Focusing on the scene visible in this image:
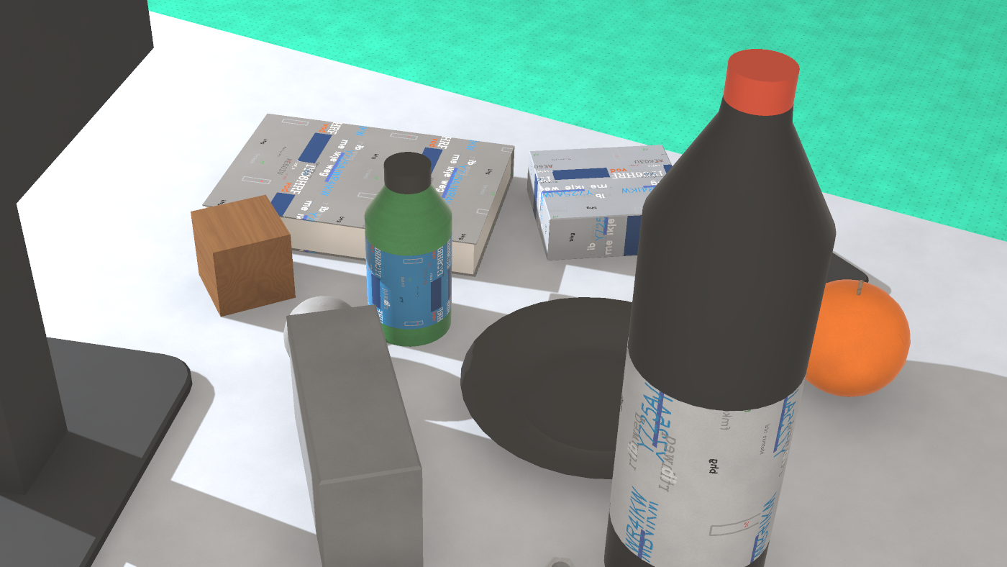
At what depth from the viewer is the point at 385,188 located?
0.844m

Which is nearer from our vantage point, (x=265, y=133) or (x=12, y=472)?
(x=12, y=472)

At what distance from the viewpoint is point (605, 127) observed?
303.0 cm

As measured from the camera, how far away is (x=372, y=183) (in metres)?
0.998

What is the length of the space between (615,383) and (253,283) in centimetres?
25.6

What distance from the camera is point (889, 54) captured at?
3.373 meters

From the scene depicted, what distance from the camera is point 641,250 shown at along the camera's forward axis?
0.607 m

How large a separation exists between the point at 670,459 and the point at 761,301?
10.6 centimetres

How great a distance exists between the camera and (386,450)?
69.0cm

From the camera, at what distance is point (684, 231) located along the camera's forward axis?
0.578m

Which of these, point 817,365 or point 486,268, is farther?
point 486,268

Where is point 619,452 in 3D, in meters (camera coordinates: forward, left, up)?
(0.682, -0.060, -0.087)

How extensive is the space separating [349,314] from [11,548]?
22.6 centimetres

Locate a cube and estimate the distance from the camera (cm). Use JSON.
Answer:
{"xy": [244, 255], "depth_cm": 89.0}

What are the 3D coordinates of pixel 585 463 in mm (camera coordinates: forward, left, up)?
(788, -49, -107)

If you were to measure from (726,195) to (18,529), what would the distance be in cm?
43.9

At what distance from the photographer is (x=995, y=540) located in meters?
0.766

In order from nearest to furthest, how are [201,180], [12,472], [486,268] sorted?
[12,472]
[486,268]
[201,180]
